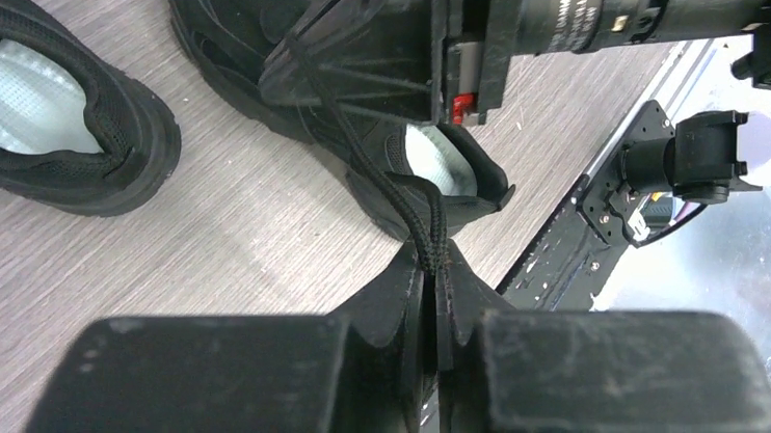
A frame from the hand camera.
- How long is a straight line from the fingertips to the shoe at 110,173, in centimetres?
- The gap is 16.3 cm.
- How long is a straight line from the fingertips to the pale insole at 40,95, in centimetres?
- The gap is 23.7 cm.
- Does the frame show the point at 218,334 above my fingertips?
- No.
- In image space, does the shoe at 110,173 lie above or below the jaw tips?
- In the picture, the shoe at 110,173 is above the jaw tips.
